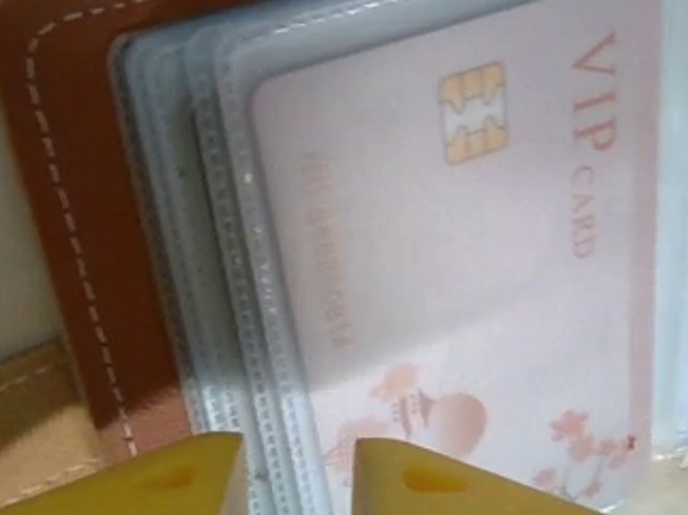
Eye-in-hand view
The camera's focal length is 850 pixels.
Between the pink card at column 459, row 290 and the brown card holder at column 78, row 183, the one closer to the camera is the brown card holder.
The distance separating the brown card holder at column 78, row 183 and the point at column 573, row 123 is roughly 6.1 centimeters.
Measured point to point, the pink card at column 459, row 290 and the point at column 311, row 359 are 2.1 centimeters apart.
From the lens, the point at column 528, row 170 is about 10.6 centimeters away.
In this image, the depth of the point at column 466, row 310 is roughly 11.2 centimeters.
